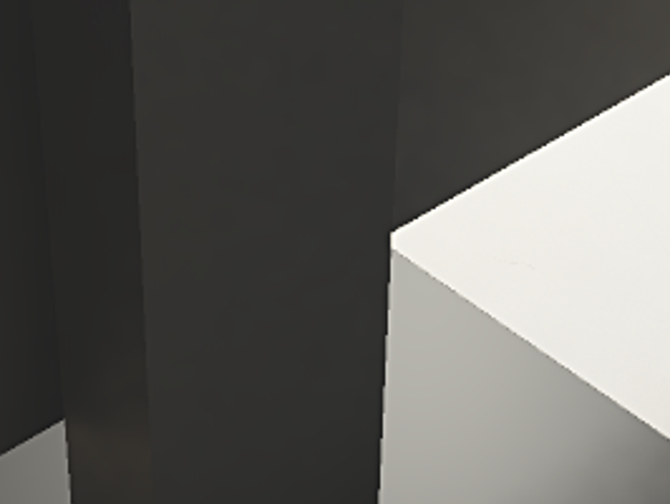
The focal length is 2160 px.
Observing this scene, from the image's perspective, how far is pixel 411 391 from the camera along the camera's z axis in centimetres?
48.7

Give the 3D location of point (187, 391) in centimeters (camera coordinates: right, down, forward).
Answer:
(-2.5, 2.3, 36.0)

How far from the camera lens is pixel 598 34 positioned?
44.3 cm

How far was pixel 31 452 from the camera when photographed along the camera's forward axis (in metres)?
0.47

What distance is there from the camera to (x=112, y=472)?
376 millimetres

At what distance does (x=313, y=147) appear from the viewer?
1.151ft

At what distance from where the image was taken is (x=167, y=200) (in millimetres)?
332

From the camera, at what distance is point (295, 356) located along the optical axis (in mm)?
377

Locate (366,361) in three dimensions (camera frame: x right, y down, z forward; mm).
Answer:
(6, 20, 393)

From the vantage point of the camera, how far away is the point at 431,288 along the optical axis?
515 millimetres

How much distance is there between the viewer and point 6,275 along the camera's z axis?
13.96 inches
